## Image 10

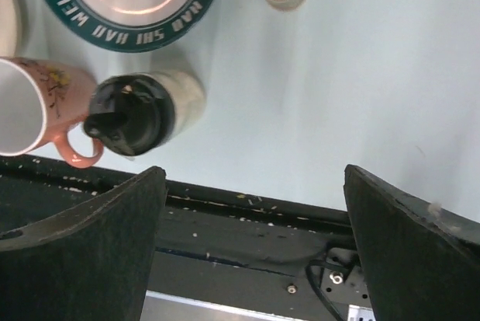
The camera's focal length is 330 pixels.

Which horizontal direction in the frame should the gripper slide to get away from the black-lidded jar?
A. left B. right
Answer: B
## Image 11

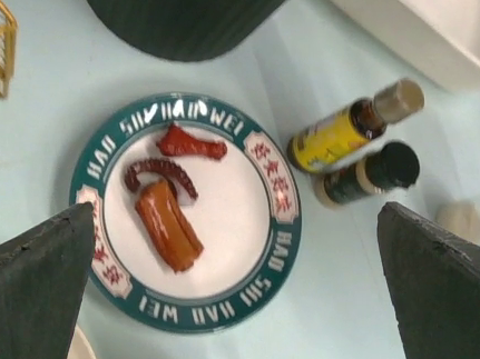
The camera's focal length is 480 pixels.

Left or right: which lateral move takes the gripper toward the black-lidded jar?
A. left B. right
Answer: B
